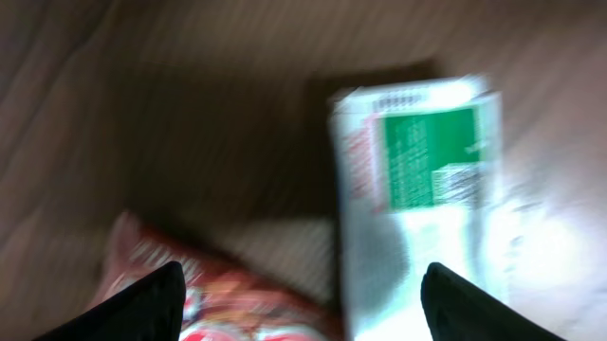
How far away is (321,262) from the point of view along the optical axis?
0.139 meters

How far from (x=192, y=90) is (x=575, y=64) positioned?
5.88 inches

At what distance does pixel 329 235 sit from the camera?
5.35 inches

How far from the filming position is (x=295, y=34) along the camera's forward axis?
119mm

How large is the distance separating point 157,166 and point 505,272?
0.159m

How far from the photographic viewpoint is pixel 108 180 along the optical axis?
0.449 ft

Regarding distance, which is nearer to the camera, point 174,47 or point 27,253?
point 174,47

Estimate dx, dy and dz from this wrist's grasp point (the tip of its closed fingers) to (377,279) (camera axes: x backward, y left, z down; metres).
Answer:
(-0.024, -0.029, 0.009)

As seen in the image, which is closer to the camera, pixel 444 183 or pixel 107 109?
pixel 444 183

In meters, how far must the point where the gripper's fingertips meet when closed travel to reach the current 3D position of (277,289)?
0.048

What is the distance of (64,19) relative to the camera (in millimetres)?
123

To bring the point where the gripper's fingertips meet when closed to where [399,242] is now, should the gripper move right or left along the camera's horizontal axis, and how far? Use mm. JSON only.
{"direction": "right", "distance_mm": 36}

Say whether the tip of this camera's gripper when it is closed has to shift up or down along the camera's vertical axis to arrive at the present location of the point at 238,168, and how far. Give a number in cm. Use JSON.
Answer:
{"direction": "up", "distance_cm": 3.5}

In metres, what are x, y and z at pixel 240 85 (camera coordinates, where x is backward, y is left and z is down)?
(-0.125, 0.026, -0.035)

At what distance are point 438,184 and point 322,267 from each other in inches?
2.48

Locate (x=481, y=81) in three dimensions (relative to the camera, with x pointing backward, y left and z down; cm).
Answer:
(-11.9, -6.8, -3.5)

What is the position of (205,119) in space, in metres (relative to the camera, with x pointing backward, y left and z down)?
(-0.128, 0.042, -0.021)

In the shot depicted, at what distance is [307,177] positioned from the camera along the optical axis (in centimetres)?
13.1

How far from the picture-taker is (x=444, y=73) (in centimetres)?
11.9

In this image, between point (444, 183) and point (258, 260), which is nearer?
point (444, 183)

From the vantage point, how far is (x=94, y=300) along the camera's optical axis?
5.92 inches

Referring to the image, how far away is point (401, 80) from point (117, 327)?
0.386ft

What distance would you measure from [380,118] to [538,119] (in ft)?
0.220

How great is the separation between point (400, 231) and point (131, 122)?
119mm

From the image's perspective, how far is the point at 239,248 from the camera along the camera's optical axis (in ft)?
0.458
